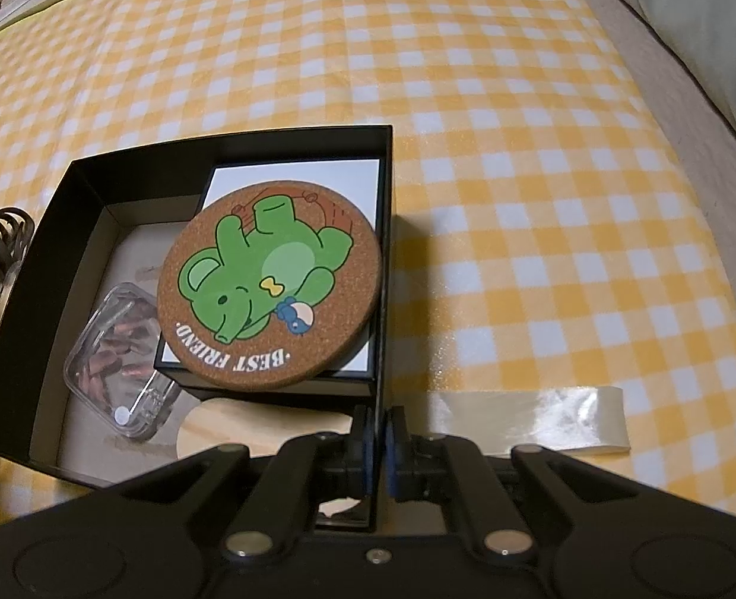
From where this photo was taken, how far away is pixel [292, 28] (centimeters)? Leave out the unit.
33.5
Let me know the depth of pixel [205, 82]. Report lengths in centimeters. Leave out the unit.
31.9
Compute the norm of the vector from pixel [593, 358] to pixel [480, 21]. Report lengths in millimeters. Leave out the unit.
299
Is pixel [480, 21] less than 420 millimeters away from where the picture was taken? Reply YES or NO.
YES
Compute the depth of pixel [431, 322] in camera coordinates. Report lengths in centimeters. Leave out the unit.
22.5
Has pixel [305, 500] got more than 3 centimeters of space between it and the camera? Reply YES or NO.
YES
